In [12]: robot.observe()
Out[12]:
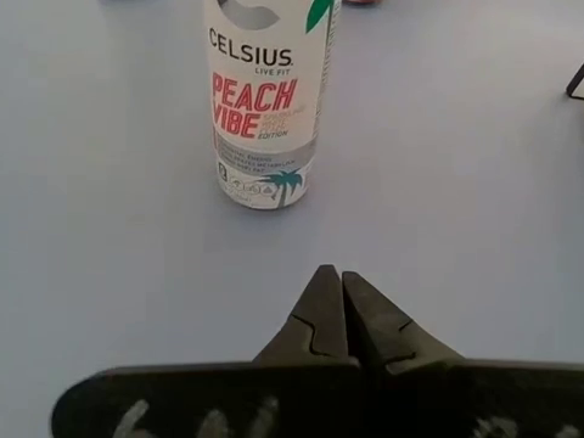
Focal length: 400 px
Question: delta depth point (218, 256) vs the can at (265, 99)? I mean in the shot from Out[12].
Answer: 1.7 inches

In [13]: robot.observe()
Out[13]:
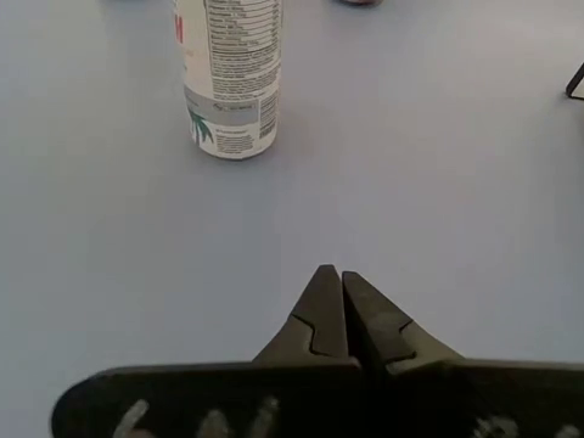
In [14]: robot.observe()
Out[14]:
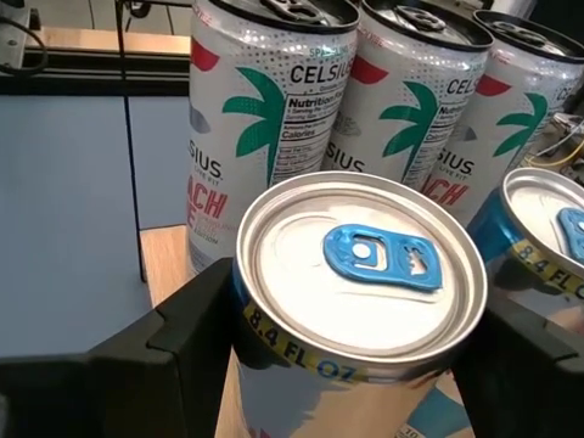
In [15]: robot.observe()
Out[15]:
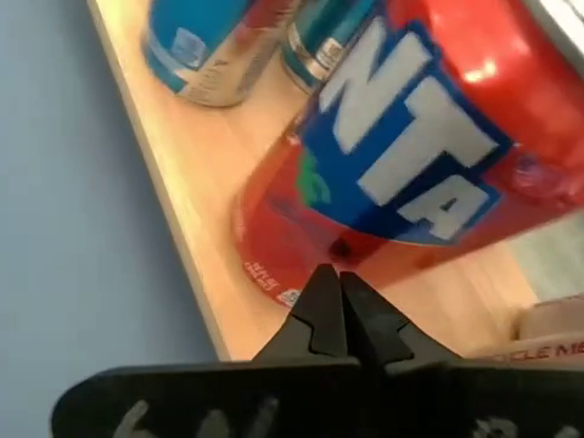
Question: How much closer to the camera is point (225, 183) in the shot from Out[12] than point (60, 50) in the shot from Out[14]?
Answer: 6.7 inches

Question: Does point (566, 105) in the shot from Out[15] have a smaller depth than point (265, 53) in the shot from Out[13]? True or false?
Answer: true

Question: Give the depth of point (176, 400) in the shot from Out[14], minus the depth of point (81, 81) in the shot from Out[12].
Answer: -9.0 inches

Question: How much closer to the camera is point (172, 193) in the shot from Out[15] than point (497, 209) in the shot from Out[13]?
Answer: 3.9 inches

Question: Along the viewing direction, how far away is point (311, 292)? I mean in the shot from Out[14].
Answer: 3.0 inches

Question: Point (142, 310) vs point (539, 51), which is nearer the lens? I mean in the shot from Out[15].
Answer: point (539, 51)

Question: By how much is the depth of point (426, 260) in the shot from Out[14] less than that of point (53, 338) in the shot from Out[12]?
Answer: 3.7 inches

